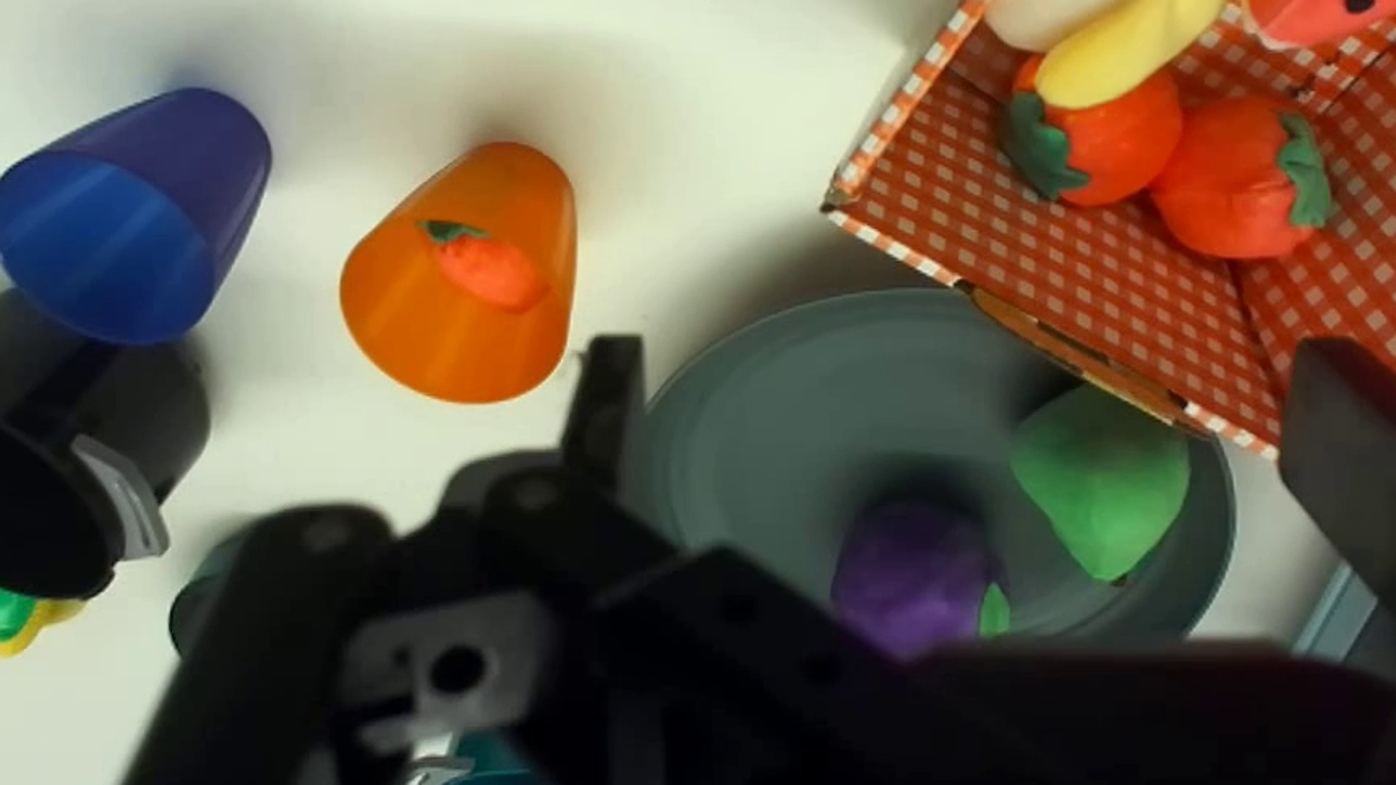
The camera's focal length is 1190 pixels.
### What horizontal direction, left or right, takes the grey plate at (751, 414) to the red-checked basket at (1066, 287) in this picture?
Right

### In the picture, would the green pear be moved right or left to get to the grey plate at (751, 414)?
Left

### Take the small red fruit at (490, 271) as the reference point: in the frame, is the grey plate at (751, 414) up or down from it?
Down

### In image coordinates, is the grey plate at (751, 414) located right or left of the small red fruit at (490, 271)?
Right

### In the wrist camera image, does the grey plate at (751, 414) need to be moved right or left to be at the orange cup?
Left

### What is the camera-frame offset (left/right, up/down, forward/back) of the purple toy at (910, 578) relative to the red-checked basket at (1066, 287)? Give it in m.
Left: 0.03 m, down: 0.12 m and forward: 0.10 m

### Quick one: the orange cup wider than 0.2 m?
No

